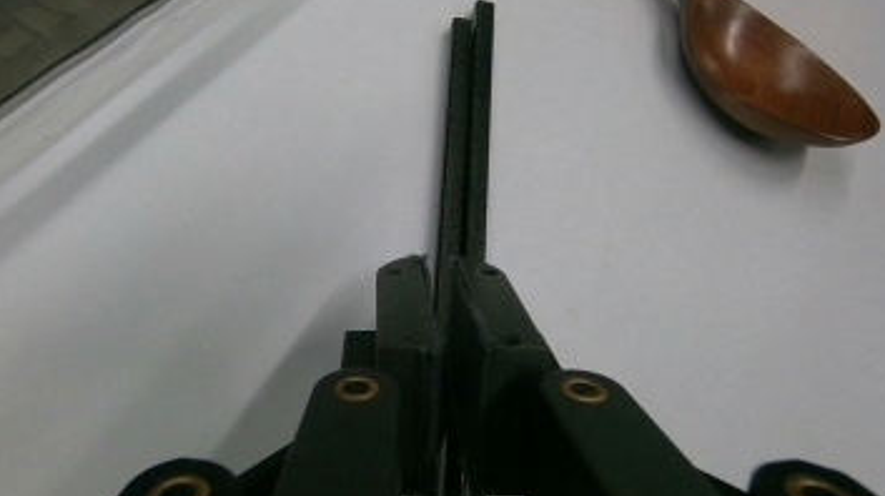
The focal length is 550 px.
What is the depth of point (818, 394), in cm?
12.9
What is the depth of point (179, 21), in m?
0.159
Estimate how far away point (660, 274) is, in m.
0.138
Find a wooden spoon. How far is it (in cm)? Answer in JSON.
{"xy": [763, 76], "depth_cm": 15.9}
